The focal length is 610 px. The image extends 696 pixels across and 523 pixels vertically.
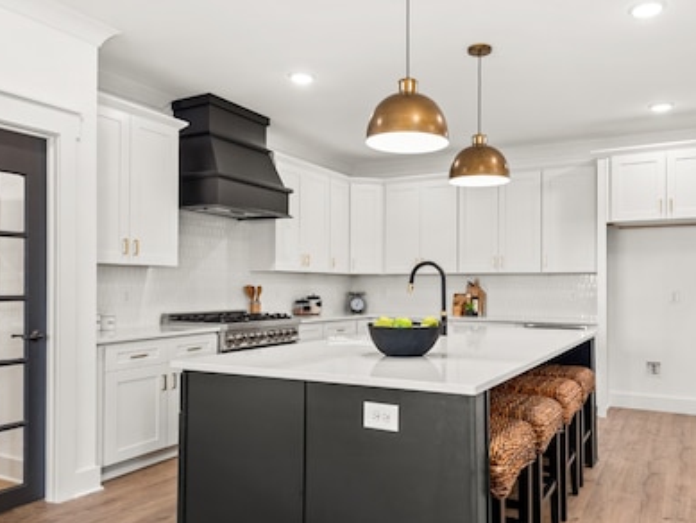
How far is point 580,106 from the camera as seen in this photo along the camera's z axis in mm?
5057

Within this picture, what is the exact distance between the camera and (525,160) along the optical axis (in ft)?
20.9

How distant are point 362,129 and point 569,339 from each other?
3372 millimetres

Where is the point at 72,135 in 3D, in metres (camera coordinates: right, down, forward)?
(-1.55, -0.71, 3.65)

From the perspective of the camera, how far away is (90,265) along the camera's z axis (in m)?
3.71

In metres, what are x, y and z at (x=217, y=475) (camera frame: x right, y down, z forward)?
(-0.50, 0.84, 2.42)

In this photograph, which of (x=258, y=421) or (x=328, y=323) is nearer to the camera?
(x=258, y=421)

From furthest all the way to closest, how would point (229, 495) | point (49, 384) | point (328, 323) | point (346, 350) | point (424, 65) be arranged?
1. point (328, 323)
2. point (424, 65)
3. point (49, 384)
4. point (346, 350)
5. point (229, 495)

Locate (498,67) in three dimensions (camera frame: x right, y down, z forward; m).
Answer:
(1.06, -1.36, 4.25)

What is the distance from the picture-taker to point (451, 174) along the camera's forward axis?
11.5 feet

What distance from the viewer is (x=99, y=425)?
378cm

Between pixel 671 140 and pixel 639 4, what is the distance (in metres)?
2.78

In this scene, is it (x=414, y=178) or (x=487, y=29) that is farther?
(x=414, y=178)

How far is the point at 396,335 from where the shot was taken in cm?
250

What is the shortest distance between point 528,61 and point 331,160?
3.34m

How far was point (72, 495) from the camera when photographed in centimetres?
354

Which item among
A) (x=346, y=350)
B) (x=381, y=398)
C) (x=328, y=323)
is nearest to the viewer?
(x=381, y=398)

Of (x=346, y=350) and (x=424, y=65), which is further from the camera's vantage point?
(x=424, y=65)

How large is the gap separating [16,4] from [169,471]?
9.33 ft

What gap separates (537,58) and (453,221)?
253cm

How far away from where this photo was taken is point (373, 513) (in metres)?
2.02

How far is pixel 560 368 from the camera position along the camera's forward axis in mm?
3664

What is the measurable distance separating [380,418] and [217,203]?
3.00 metres
